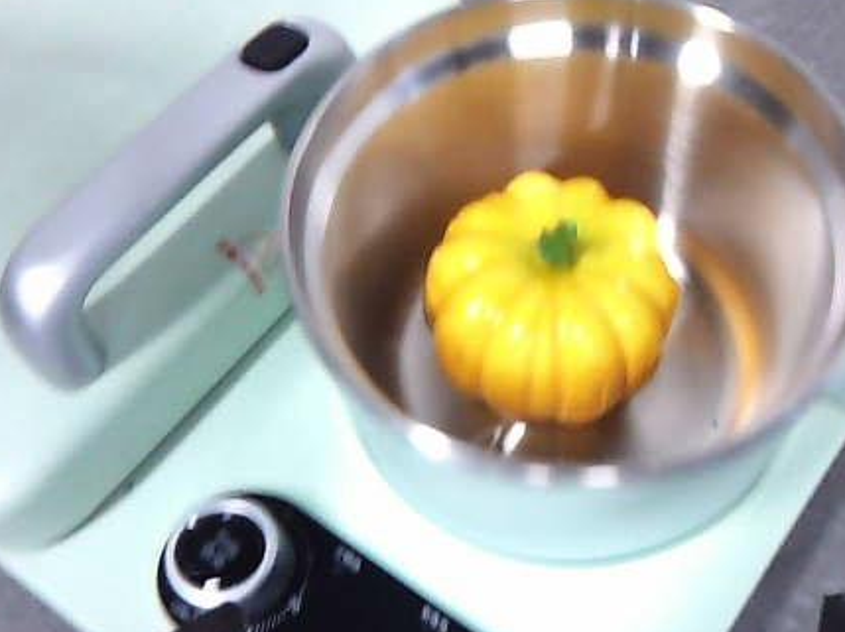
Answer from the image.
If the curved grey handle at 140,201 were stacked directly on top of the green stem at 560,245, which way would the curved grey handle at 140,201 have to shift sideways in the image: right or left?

right

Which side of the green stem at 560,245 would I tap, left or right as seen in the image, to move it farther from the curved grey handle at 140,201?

left

